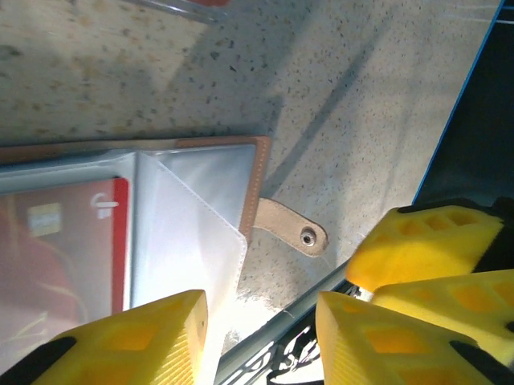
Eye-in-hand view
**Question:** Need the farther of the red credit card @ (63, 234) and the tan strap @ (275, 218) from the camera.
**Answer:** the tan strap

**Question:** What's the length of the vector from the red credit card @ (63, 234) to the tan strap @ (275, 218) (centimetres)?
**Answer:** approx. 11.8 cm

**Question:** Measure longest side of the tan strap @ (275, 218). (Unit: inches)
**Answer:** approx. 1.8 in

